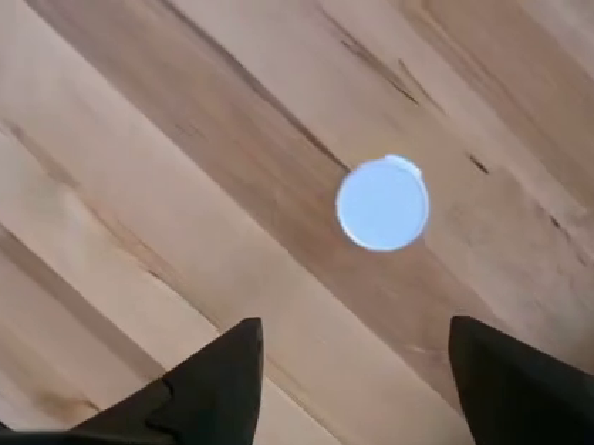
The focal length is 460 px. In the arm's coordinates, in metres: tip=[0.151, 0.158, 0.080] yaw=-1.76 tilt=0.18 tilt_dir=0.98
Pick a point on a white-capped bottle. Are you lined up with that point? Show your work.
White-capped bottle: pixel (382, 204)
Where the gripper would land: (381, 238)
Offset right in the picture ≈ 0.001 m
Offset up in the picture ≈ 0.025 m
Picture right, in the arm's axes = (cos(yaw), sin(yaw)) = (cos(-1.76), sin(-1.76)) = (-0.188, -0.982)
Picture up, in the arm's axes = (-sin(yaw), cos(yaw)) = (0.982, -0.188)
Move = offset right * picture right + offset up * picture up = 0.001 * (-0.188, -0.982) + 0.025 * (0.982, -0.188) = (0.024, -0.006) m
Goal = tip + move = (0.151, 0.158) + (0.024, -0.006) = (0.175, 0.152) m
Length of the move = sqrt(0.024^2 + (-0.006)^2) = 0.025 m
Lined up (within 0.02 m)? 0.025 >= 0.02, so no
